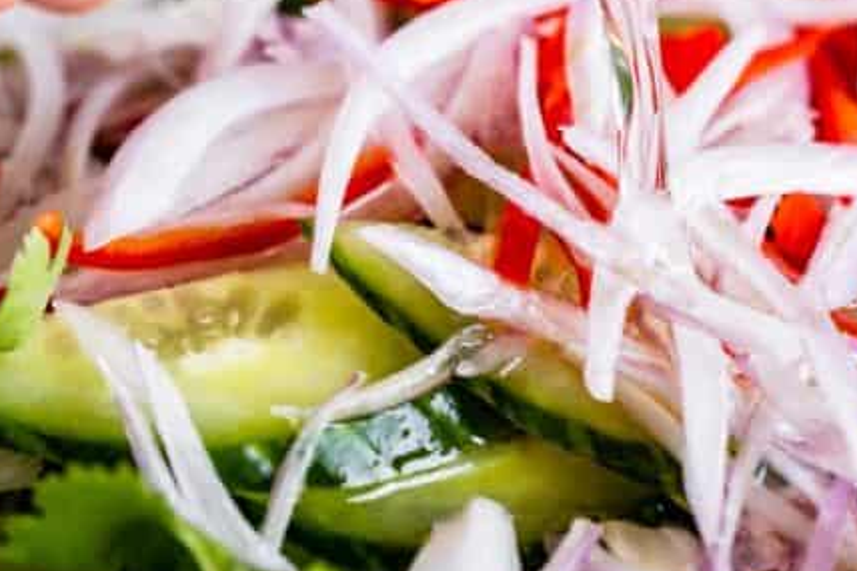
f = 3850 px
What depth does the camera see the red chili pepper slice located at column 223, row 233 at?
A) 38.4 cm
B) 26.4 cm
A
